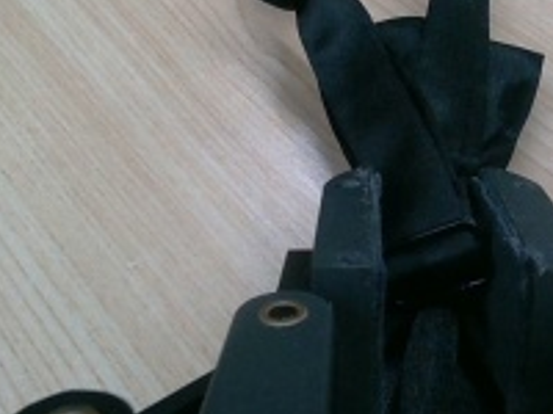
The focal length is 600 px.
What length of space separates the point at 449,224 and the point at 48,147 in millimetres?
88

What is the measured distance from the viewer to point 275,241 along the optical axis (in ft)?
0.38

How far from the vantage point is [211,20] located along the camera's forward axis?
5.88 inches

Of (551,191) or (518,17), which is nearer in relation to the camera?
(551,191)

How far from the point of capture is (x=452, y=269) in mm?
89

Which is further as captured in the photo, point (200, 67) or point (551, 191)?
point (200, 67)

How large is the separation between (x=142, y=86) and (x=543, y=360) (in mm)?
104

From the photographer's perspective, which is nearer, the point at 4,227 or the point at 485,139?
the point at 485,139

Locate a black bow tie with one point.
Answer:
(427, 103)

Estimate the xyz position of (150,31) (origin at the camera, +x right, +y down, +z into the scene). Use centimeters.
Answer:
(-2.9, -4.2, 15.0)

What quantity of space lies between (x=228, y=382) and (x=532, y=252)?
4.1 centimetres

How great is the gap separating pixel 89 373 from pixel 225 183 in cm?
4.2

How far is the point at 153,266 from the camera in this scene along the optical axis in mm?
118

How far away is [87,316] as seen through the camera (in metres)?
0.12

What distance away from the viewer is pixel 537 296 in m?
0.07

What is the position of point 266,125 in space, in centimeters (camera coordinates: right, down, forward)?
(-0.2, -1.8, 13.1)

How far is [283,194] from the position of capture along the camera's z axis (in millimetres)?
122

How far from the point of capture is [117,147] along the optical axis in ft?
0.44
